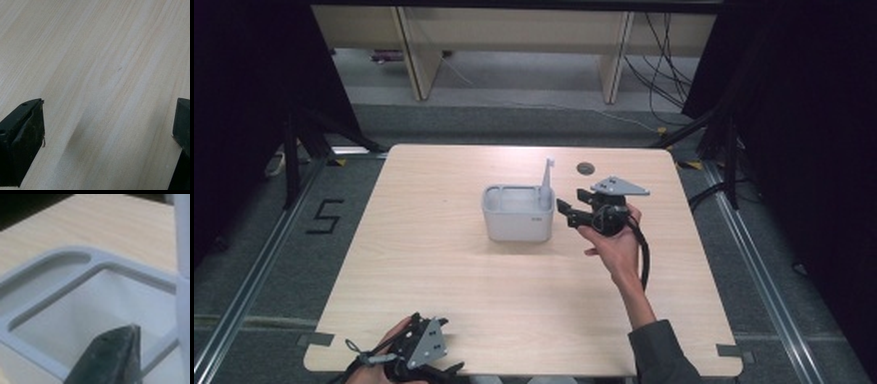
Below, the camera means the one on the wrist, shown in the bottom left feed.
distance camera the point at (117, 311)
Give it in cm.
26.9
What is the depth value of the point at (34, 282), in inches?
10.2
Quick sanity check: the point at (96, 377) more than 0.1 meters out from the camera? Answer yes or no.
No.
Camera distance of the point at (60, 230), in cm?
55.7
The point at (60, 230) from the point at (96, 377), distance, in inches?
19.2
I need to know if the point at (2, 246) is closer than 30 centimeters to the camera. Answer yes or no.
No.
